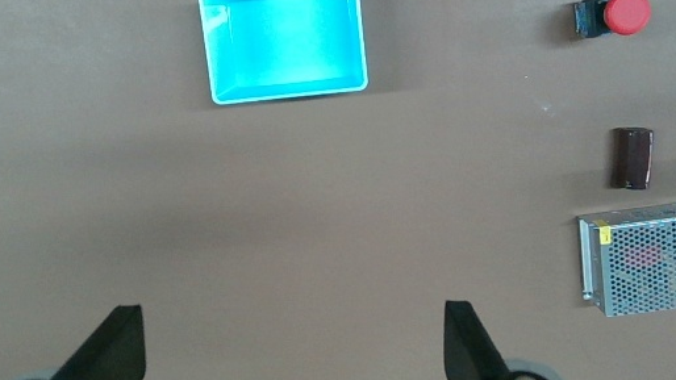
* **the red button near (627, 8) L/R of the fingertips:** right
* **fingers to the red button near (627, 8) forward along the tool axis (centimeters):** 29.2
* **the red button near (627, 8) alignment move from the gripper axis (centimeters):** right 27.1 and up 13.7
